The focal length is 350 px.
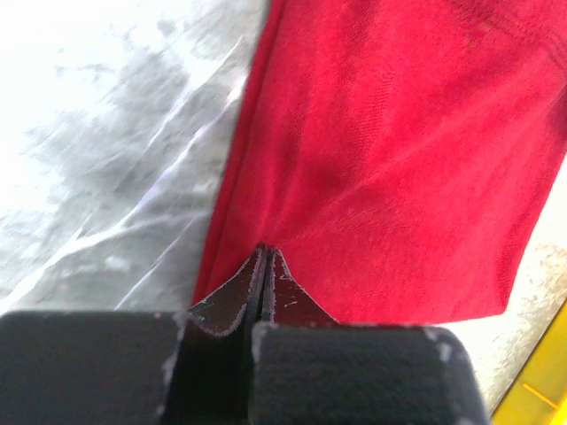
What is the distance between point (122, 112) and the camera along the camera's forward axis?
10.8 centimetres

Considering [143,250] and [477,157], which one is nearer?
[143,250]

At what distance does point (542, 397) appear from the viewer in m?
0.420

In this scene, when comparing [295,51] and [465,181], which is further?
[465,181]

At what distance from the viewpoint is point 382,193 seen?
17.1 cm

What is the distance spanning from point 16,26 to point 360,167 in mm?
126

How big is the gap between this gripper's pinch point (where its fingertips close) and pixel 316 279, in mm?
35

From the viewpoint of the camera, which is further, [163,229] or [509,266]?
[509,266]

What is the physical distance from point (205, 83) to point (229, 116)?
0.046 feet

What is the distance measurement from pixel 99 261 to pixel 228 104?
0.072 meters

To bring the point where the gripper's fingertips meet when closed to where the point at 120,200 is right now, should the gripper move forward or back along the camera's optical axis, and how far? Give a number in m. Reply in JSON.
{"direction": "back", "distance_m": 0.031}

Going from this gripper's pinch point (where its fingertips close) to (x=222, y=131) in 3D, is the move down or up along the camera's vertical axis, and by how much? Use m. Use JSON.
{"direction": "up", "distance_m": 0.048}

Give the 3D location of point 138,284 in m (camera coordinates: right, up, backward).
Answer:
(-0.055, -0.027, -0.132)

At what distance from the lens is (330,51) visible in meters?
0.133

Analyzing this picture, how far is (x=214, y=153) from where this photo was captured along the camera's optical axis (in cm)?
12.9

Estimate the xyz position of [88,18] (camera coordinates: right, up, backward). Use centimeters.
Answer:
(-5.4, 5.5, -9.6)

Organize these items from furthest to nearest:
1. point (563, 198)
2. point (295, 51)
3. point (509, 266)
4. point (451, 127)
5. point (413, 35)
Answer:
point (563, 198)
point (509, 266)
point (451, 127)
point (413, 35)
point (295, 51)

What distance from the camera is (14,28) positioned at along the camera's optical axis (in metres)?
0.089

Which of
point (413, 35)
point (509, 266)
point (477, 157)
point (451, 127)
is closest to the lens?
point (413, 35)

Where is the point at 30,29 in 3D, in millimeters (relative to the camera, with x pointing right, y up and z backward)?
(-66, 49, -91)

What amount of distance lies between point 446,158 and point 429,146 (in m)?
0.019

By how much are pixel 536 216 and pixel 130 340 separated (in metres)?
0.308

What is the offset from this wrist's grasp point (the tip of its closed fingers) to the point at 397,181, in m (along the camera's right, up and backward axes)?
(0.064, 0.035, -0.025)

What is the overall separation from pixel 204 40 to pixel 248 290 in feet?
0.268

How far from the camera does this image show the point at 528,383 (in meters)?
0.435

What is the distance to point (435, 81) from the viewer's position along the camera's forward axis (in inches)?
6.48

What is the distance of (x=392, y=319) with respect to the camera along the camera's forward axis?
0.689ft
